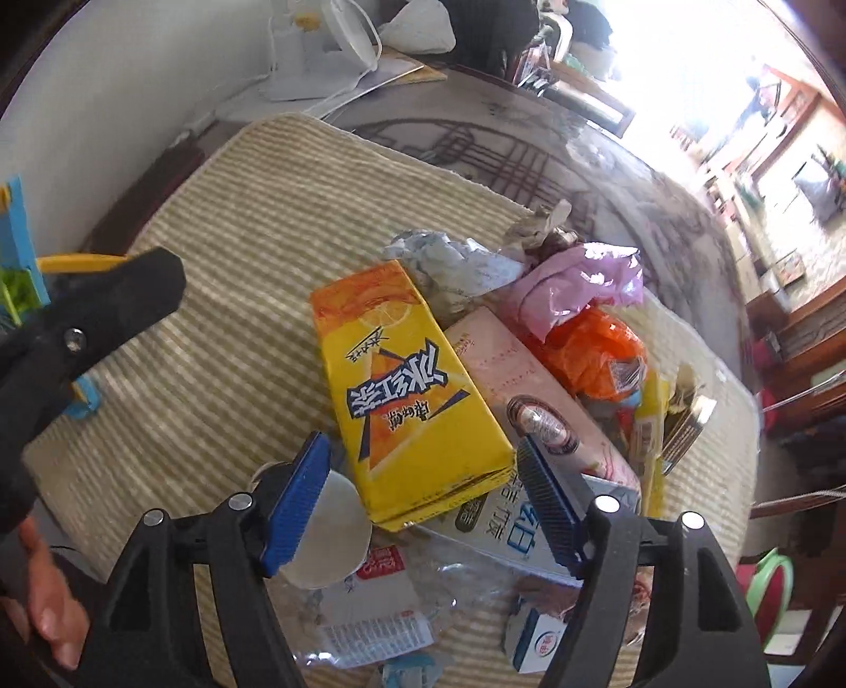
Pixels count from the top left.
[request] Give the pixel coordinates of a drink carton.
[reply] <402, 381>
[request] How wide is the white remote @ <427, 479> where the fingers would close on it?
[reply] not found
